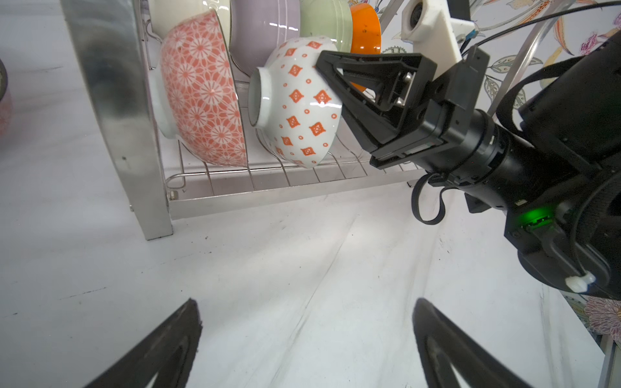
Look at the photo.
Question: How far is it from the fingertips to the dish rack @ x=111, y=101?
Answer: 12 centimeters

Question: how about the diamond-patterned bowl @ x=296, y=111, up or down from the gripper axis in the gripper cam?
Answer: up

Question: what is distance of the diamond-patterned bowl to the camera
Answer: 18 centimeters

